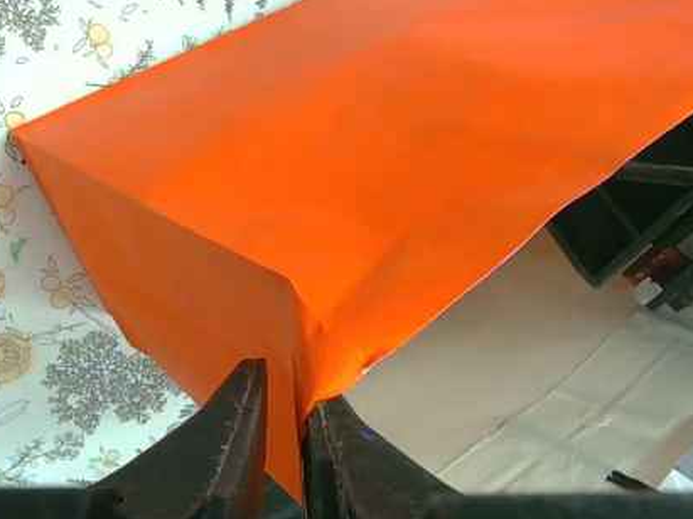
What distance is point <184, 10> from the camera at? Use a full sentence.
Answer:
The distance from the camera to point <184, 10> is 14.0 inches.
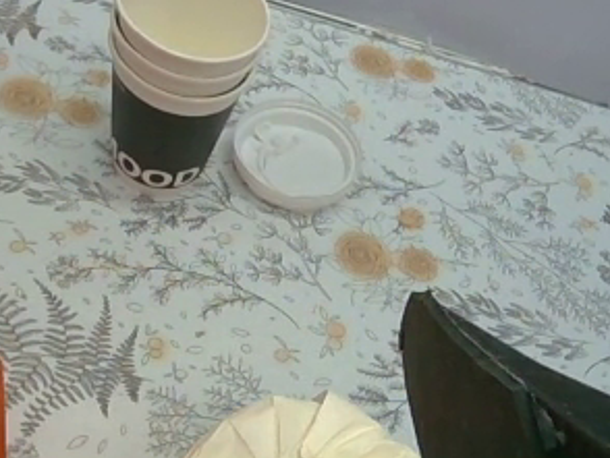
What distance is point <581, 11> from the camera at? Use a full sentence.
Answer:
The distance from the camera to point <581, 11> is 28.0 inches.
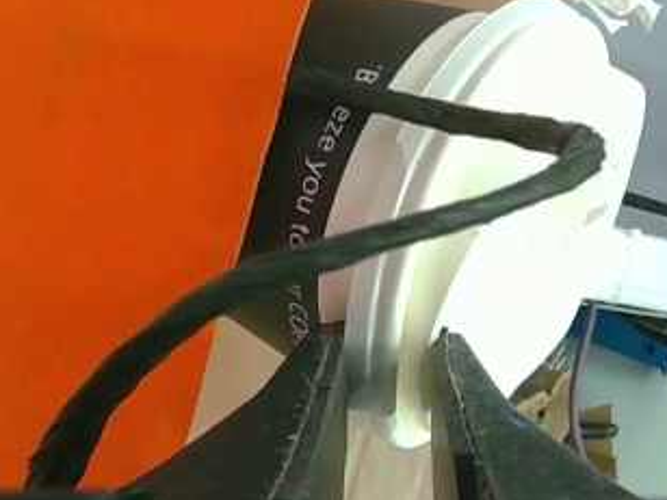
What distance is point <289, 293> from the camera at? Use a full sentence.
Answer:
The distance from the camera to point <289, 293> is 5.9 inches.
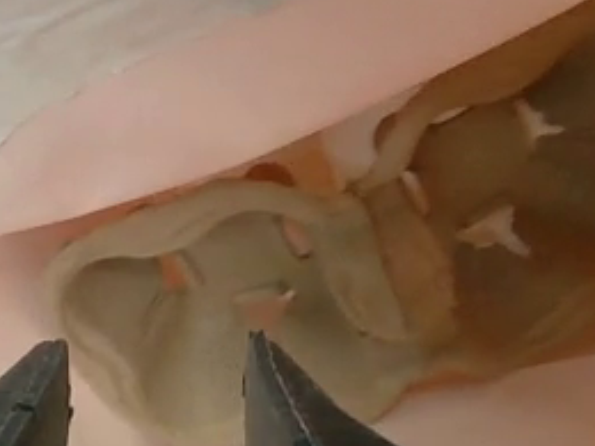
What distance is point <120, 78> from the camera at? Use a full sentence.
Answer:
The distance from the camera to point <120, 78> is 5.6 inches.
